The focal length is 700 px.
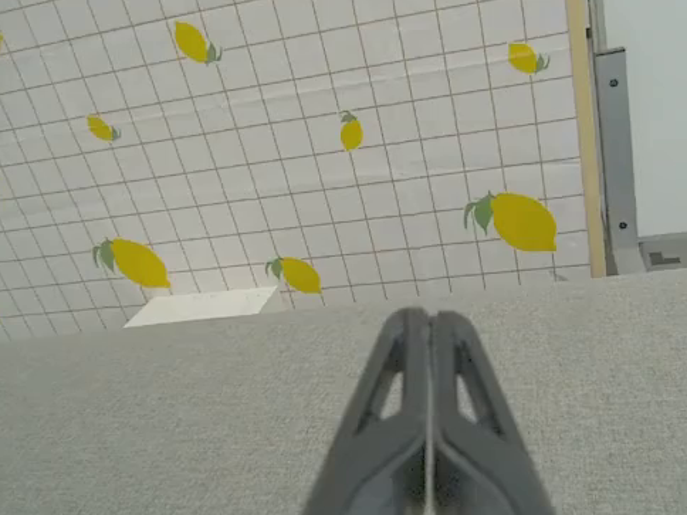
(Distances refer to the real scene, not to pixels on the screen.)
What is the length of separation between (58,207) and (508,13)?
71.5 cm

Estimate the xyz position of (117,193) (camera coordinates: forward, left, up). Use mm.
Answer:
(1047, 326, 94)

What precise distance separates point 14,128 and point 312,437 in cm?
88.5

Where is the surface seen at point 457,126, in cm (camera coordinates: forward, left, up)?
(86.1, -14.4, 16.3)

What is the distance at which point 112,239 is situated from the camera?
108.9cm

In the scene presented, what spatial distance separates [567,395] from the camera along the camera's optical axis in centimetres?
31.8

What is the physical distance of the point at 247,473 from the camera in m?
0.321

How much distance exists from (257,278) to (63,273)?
332 mm

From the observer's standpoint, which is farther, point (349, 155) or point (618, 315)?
point (349, 155)

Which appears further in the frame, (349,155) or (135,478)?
(349,155)

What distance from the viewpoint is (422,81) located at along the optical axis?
2.786ft

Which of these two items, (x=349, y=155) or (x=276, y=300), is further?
(x=276, y=300)

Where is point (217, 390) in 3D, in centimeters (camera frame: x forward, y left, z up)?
(39.9, 6.9, -7.5)

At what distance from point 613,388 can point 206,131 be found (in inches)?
29.68

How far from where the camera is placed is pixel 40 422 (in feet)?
1.366

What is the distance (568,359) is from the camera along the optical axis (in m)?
0.346

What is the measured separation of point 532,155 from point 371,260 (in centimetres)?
26.9

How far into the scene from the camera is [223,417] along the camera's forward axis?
371 millimetres

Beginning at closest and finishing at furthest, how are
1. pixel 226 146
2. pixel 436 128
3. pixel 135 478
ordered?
pixel 135 478
pixel 436 128
pixel 226 146

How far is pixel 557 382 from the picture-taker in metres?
0.329

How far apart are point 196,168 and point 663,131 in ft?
2.174

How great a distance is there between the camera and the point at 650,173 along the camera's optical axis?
994mm

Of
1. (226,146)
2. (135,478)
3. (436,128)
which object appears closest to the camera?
(135,478)
